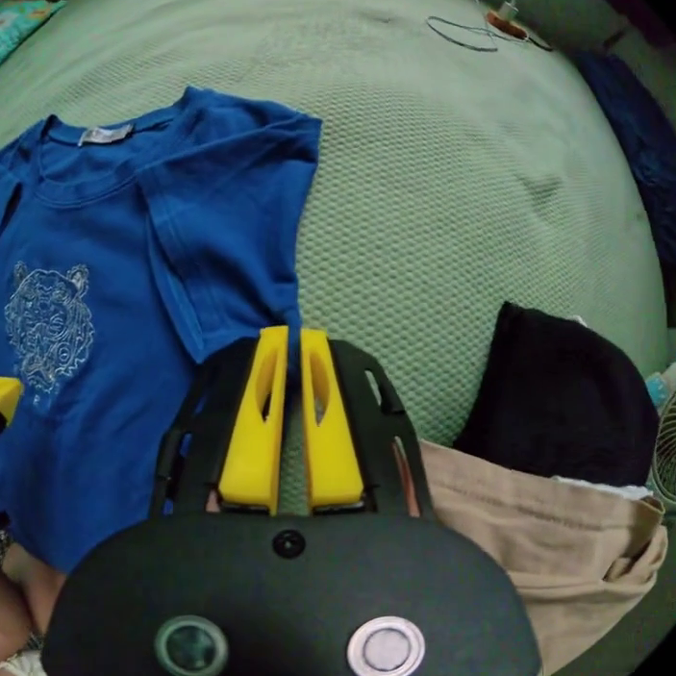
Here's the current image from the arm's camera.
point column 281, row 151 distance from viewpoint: 0.206 metres
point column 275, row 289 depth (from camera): 0.201 metres
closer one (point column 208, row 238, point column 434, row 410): point column 208, row 238
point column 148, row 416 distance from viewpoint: 0.193 metres
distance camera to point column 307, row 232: 0.217 metres
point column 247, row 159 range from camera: 0.200 metres
